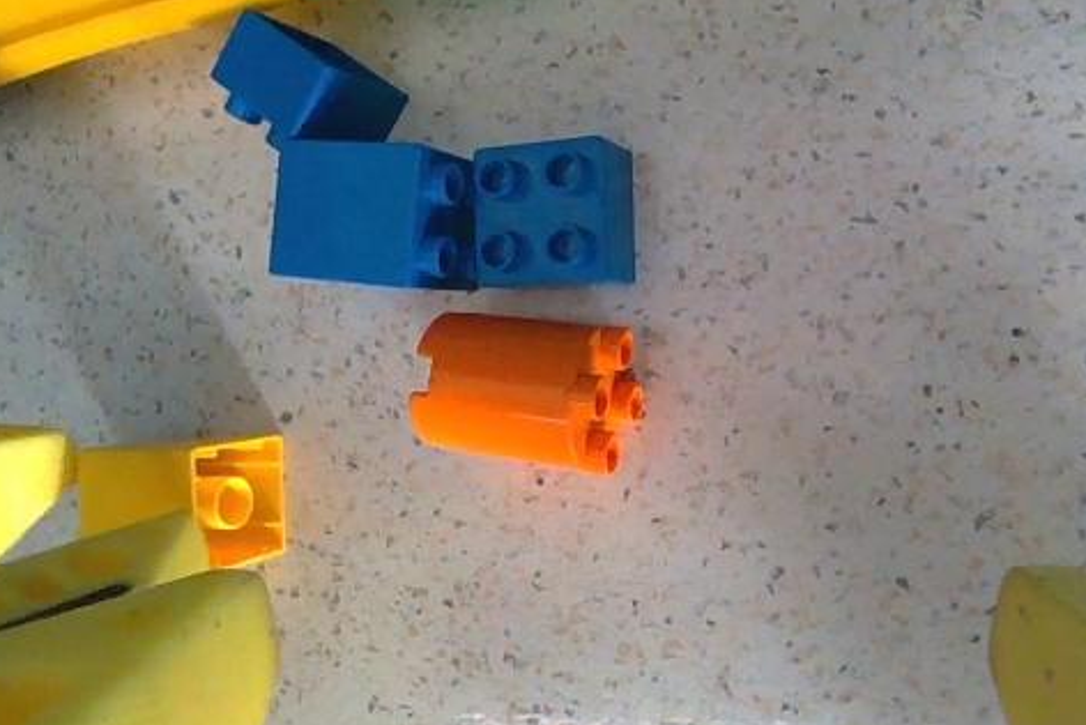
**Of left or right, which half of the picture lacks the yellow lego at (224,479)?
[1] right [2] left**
[1]

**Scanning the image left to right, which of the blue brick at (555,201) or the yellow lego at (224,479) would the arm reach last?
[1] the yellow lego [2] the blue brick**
[2]

